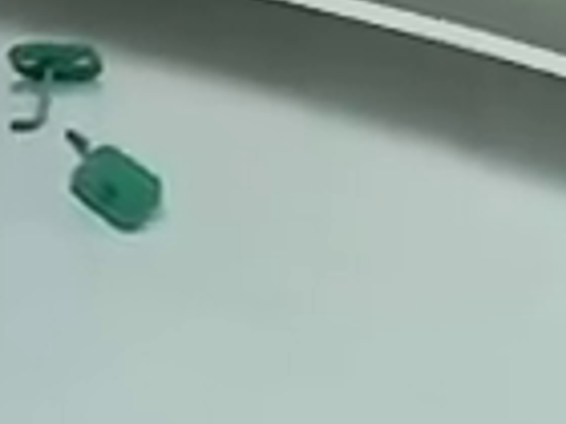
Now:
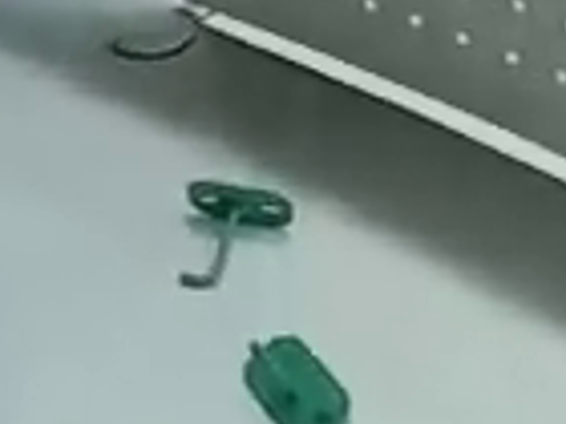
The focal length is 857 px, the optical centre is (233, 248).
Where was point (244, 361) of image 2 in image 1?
[70, 178]
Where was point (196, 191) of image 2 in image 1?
[16, 57]
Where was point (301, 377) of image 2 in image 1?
[118, 174]
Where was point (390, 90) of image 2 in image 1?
out of view
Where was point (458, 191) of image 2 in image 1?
[248, 33]
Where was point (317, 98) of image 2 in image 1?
out of view
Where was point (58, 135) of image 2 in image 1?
out of view
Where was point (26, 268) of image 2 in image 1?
out of view
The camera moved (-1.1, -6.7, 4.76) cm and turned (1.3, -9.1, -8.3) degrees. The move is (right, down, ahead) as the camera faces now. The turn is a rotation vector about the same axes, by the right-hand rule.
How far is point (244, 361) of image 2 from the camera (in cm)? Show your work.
Same point in image 1: (70, 178)
Lens distortion: small
Corrected for the turn = (70, 178) rotated by (-1.3, 9.1, 8.3) degrees = (218, 186)
Disparity in y = 186 − 361 = -175 px
Pixels from centre = 186 − 248 = -62 px
Depth = (focal length × move down − pixels from centre × move ahead) / disparity = (857 × (-6.7) − (-62) × 4.76) / (-175) = (-5741.9 − (-295.12)) / (-175) = -5446.78 / (-175) = 31.1 cm
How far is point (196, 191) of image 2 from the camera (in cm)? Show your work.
Same point in image 1: (16, 57)
Lens distortion: too large to triangulate
Depth ≈ 35.5 cm
